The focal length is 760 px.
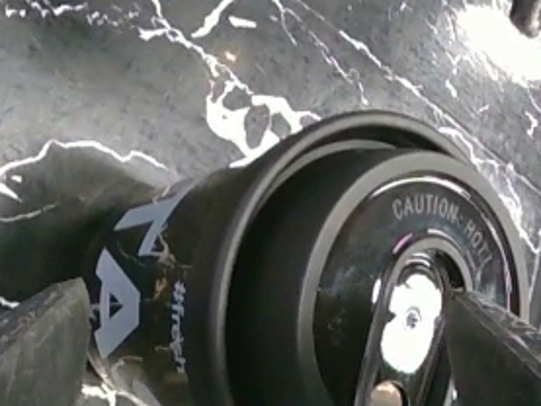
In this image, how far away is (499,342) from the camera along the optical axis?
0.389ft

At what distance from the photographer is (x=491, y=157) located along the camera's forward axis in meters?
0.352

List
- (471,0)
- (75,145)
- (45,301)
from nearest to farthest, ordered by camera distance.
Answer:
(45,301)
(75,145)
(471,0)

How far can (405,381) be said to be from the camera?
0.497ft

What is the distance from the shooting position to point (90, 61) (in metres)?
0.228

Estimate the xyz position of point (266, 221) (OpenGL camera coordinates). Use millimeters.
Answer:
(-1, -4, -145)

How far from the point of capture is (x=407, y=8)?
32.0cm

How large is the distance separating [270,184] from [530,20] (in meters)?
0.065

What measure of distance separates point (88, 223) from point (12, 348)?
0.121 metres

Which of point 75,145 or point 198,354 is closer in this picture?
point 198,354

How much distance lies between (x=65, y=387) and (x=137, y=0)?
0.468 ft

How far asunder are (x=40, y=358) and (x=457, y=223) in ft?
0.295

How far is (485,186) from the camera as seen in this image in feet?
0.548

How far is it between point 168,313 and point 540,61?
29.0 cm

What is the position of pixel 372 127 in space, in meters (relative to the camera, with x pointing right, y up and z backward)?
(0.022, 0.016, -0.162)

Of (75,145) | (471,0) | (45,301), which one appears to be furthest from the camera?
(471,0)

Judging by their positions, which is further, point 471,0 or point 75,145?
point 471,0

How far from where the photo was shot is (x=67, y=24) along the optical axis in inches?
8.80

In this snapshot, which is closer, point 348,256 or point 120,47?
point 348,256

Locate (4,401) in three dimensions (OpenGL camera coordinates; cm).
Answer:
(-3.6, -2.7, -10.3)

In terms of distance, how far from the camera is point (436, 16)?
33.2 cm

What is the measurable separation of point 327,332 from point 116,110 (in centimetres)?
11.8

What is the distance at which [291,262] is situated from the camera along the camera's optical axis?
0.138 meters
